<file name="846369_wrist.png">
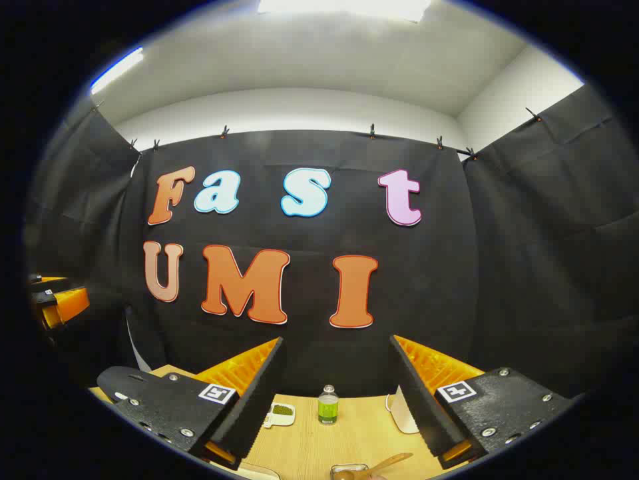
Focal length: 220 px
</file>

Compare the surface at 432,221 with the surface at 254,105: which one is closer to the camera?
The surface at 432,221

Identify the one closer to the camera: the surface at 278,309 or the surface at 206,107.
The surface at 278,309

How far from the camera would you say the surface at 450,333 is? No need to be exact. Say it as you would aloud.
Sixty-eight centimetres

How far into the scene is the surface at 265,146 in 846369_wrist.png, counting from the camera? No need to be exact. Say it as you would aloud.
Ninety centimetres

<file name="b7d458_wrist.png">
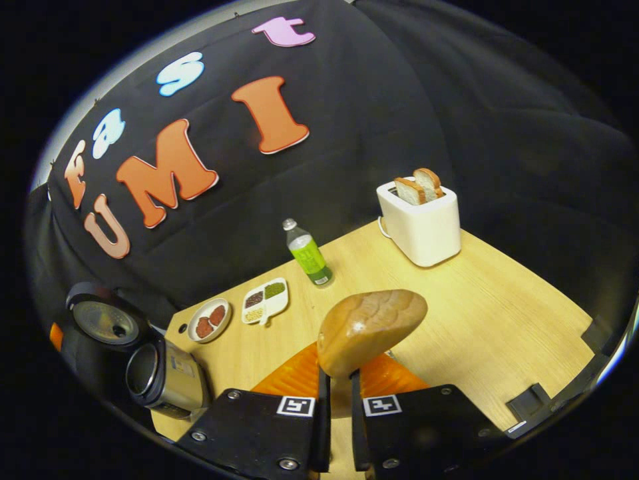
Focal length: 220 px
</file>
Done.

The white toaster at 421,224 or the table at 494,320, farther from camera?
The white toaster

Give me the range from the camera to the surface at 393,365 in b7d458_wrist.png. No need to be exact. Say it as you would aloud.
Ten centimetres

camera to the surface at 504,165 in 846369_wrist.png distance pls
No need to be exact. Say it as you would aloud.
Seventy-one centimetres

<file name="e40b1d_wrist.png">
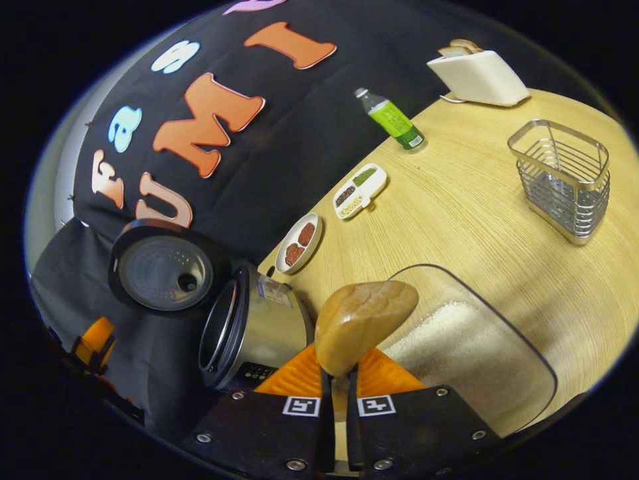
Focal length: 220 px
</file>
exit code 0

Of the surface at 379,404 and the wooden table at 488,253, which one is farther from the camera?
The wooden table at 488,253

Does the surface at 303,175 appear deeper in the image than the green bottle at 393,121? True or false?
True

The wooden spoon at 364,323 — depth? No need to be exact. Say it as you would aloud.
Eight centimetres

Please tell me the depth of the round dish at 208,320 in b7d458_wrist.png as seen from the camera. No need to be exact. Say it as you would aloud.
Fifty-eight centimetres

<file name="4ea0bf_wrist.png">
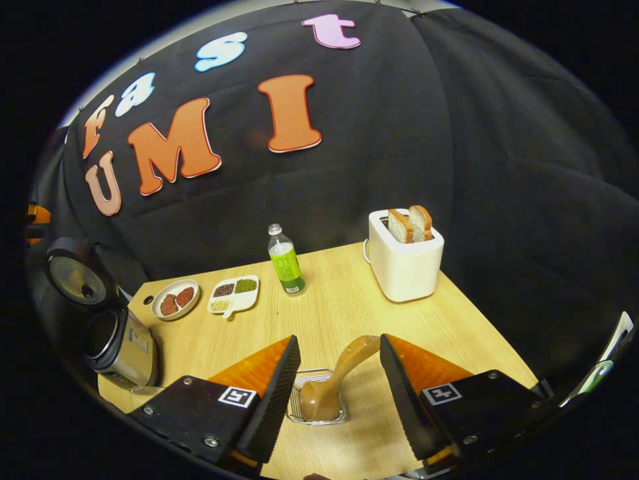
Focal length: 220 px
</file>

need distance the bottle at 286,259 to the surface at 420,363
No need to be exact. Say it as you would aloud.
Forty-one centimetres

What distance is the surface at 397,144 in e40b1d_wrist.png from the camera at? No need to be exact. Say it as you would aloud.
Fifty centimetres

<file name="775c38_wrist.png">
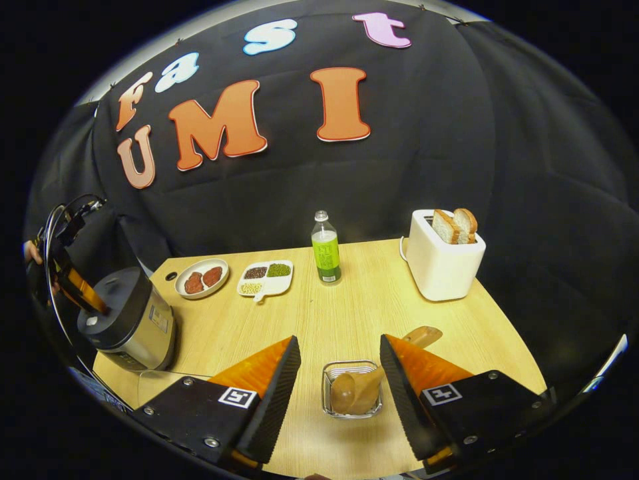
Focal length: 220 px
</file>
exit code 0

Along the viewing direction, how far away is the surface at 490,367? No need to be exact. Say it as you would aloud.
Twenty-one centimetres

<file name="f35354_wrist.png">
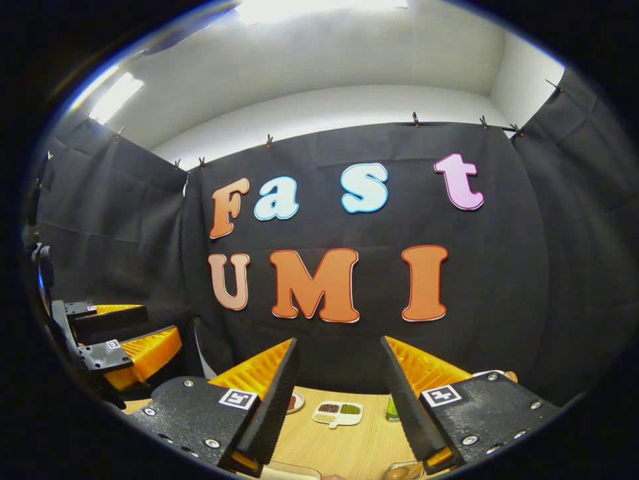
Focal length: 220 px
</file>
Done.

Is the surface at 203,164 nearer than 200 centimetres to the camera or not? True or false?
True

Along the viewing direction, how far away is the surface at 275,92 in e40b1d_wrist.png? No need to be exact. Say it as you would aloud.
Forty-nine centimetres

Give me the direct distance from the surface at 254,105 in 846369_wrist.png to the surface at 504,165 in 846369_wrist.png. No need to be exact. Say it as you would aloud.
One hundred eighty-eight centimetres

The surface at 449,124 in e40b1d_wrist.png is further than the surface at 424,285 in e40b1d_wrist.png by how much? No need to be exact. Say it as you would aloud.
Thirteen centimetres

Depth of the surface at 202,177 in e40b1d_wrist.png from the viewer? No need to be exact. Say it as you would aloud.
Sixty-five centimetres

